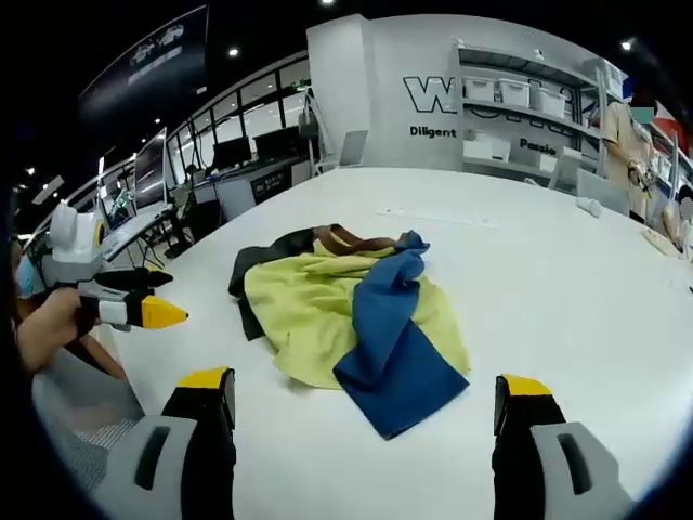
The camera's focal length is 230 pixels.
[request] How much larger is the depth of the surface at (261, 115) than that of the surface at (457, 445)?
[1] 9.5 feet [2] 6.5 feet
[reply] 1
[request] If you measured straight from the surface at (324, 115) to the surface at (441, 109) with a ruler, what would you get?
[1] 7.5 feet [2] 2.5 feet [3] 4.3 feet
[reply] 3
[request] Need depth of the surface at (324, 115) from the camera.
[1] 11.8 feet [2] 7.0 feet [3] 4.2 feet [4] 19.9 feet
[reply] 2
[request] Compute the depth of the surface at (303, 143) in camera coordinates.
[1] 7.8 feet [2] 13.1 feet
[reply] 1
[request] The surface at (194, 275) — depth?
[1] 1.3 feet [2] 2.0 feet
[reply] 1
[request] What's the distance to the surface at (483, 131) from the camera position?
[1] 2.0 feet [2] 6.2 feet [3] 10.9 feet [4] 3.5 feet
[reply] 2
[request] Please verify whether the lens is less than 10 feet from the surface at (441, 109).
[1] No [2] Yes
[reply] 2
